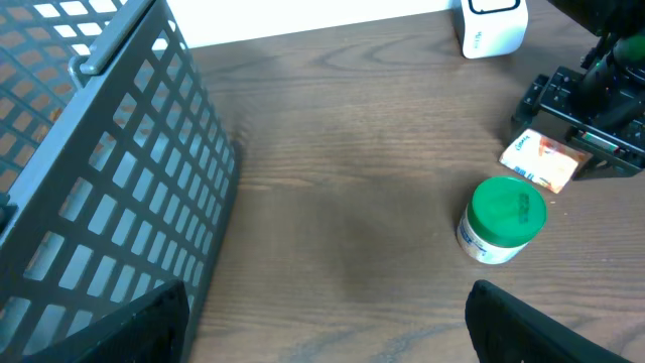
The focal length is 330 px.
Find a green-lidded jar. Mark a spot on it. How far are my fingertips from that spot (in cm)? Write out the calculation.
Where the fingertips would meet: pixel (321, 297), depth ≈ 9.5 cm
Green-lidded jar: pixel (502, 222), depth ≈ 29.6 cm
Forward = object depth - fingertip depth = 29.6 - 9.5 = 20.1 cm
Right of the fingertips ≈ 16.3 cm
Down from the fingertips ≈ 0.3 cm
Distance = sqrt(forward^2 + right^2 + down^2) = sqrt(20.1^2 + 16.3^2 + 0.3^2) = 25.9 cm
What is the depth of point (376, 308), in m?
0.360
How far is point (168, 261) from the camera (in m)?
0.298
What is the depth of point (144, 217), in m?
0.262
